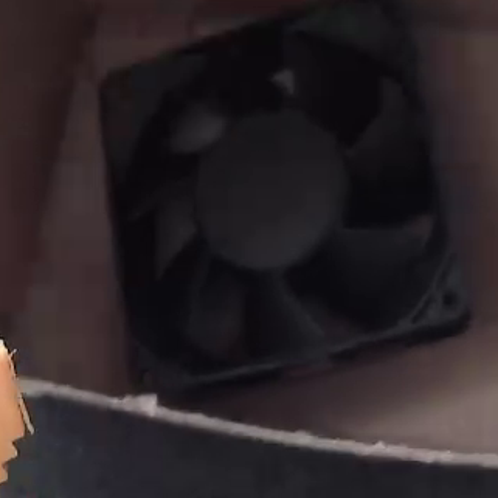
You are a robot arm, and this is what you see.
Input: is the fan at (x=283, y=231) over 20 centimeters wide
(Y/N)
Output: N.
Input: Along the viewing direction, how far away is the fan at (x=283, y=231), in centimeters? Tell me briefly.
Output: Close to 24.4 centimeters.
